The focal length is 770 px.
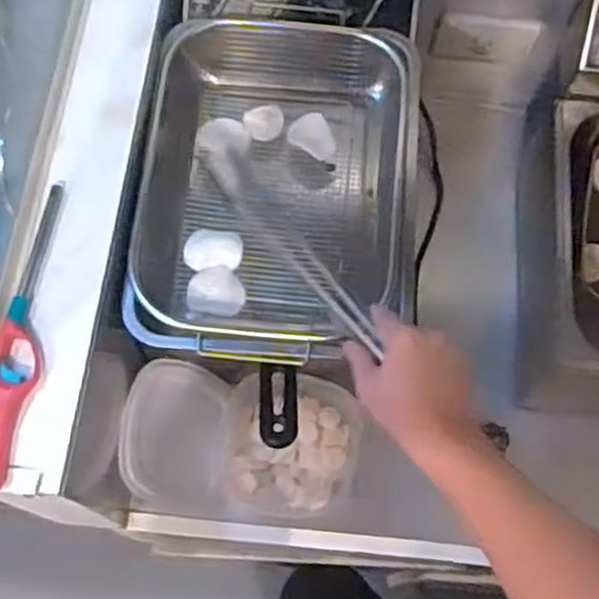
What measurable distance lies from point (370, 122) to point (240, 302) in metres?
0.25

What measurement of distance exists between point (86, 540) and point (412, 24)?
94.4cm

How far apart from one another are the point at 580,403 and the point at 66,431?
2.019 feet

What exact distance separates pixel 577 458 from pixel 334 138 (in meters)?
0.50

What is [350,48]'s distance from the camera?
80.5 cm

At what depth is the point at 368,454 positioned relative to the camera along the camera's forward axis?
847 mm

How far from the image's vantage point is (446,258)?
984mm

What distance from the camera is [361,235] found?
78.3cm

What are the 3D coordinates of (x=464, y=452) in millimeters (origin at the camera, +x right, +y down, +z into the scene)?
(114, 106, 522)

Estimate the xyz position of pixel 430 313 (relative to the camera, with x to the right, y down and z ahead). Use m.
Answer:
(0.166, 0.018, 0.966)

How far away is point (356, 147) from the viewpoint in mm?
823

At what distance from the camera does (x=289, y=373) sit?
71.1 centimetres

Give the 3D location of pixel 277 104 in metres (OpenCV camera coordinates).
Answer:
(-0.023, -0.206, 0.826)

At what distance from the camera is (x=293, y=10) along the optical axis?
2.701 ft

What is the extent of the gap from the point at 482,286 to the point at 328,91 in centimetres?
31.9

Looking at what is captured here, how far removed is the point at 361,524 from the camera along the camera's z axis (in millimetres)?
843

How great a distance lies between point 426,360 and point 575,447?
0.49m

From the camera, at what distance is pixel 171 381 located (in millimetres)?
812
